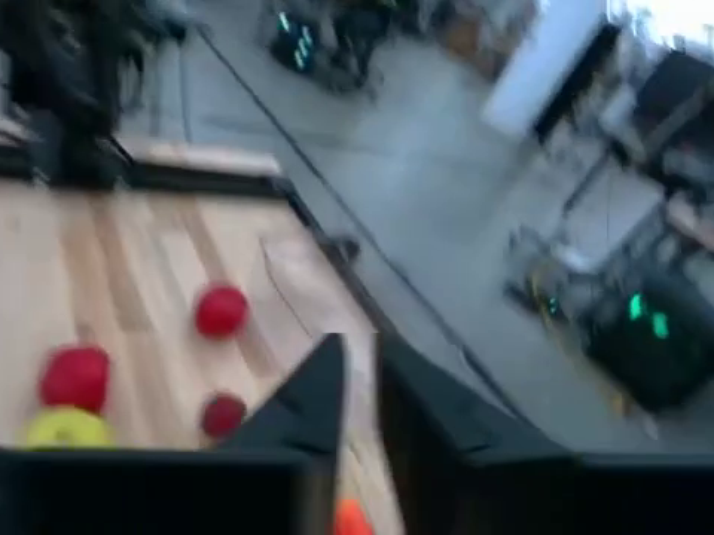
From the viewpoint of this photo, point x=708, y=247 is nine feet away.
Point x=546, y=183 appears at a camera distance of fifteen feet.
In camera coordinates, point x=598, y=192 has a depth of eleven feet.
